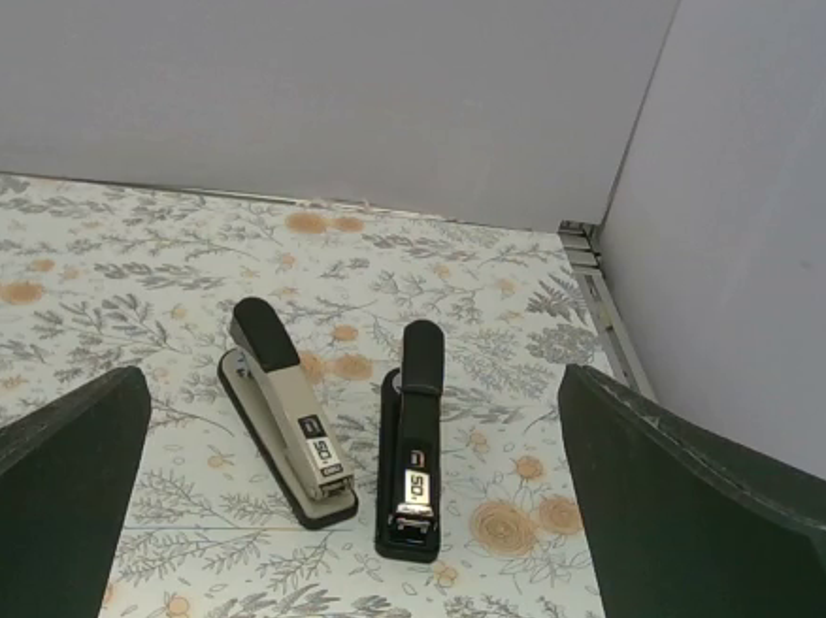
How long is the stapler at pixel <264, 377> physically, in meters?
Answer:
0.148 m
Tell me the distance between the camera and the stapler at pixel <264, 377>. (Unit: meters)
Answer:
0.459 m
